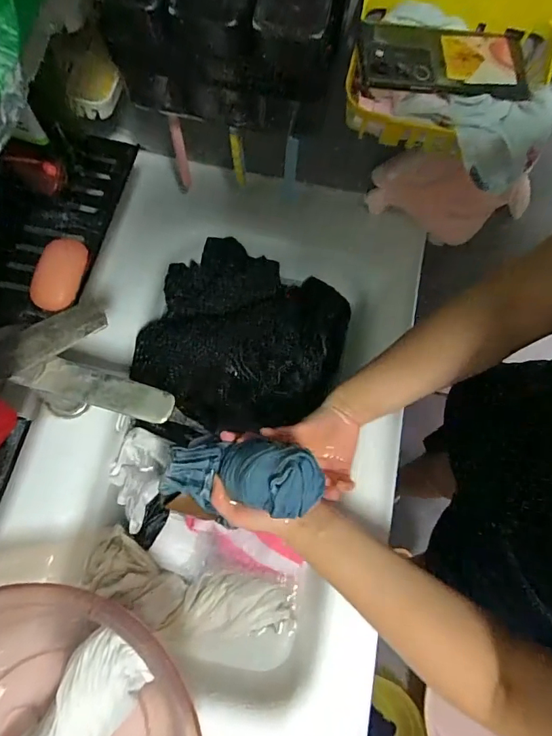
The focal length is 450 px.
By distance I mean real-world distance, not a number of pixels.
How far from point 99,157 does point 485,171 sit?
0.431 m

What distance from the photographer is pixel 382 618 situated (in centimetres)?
40.6

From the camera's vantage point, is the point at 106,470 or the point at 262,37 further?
the point at 106,470

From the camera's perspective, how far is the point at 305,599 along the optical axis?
22.57 inches

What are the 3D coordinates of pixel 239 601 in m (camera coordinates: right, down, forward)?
(-0.046, 0.295, 0.572)

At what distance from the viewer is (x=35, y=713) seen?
0.488 metres

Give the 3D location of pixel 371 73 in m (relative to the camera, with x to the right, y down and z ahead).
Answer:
(0.088, -0.271, 0.417)

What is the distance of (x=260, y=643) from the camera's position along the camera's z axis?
574 millimetres

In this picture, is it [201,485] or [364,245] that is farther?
[364,245]

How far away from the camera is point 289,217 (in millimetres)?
706

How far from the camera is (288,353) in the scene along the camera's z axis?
25.41 inches

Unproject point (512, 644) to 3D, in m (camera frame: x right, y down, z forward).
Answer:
(0.186, 0.218, 0.357)

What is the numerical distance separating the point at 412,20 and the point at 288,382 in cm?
42.3

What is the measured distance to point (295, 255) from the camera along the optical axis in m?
0.714

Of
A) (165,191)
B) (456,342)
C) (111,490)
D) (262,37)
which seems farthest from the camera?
(165,191)

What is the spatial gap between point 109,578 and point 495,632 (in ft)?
1.452

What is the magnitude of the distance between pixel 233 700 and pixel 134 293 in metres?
0.537

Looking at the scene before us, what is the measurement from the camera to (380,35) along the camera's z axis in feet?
1.391

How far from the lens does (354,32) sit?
0.413 meters

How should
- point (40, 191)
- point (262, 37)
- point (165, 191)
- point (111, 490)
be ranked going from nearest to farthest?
point (262, 37), point (40, 191), point (111, 490), point (165, 191)

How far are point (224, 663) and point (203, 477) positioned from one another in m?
0.260

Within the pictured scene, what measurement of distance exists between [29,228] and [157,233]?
0.214 metres

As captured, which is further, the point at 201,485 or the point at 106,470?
the point at 106,470
